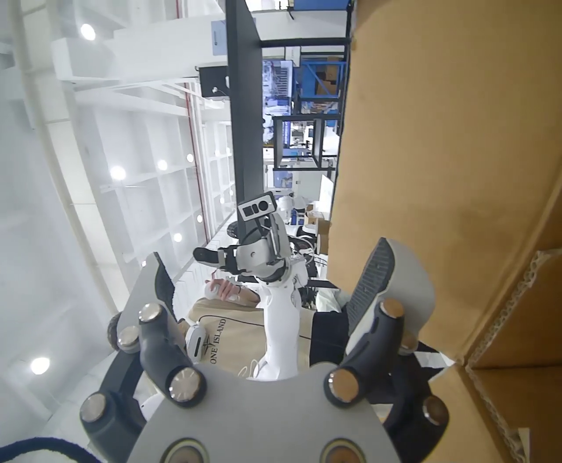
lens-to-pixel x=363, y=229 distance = 17.3 cm.
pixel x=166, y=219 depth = 418.0 cm.
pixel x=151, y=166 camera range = 372.4 cm.
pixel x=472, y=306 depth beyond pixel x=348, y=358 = 5.0 cm.
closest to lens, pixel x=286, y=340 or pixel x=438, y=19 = Pixel x=438, y=19.
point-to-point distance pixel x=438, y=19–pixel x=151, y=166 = 440.3 cm.
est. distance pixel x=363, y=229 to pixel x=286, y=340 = 36.5 cm.
